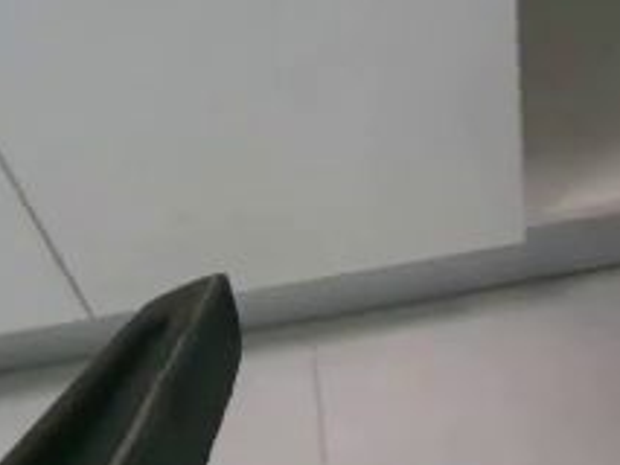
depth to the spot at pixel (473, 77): 72.8 centimeters
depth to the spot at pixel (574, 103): 94.1 centimeters
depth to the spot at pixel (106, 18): 68.5 centimeters
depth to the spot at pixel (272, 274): 85.4 centimeters
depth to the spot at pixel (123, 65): 70.9 centimeters
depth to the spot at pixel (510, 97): 74.1 centimeters
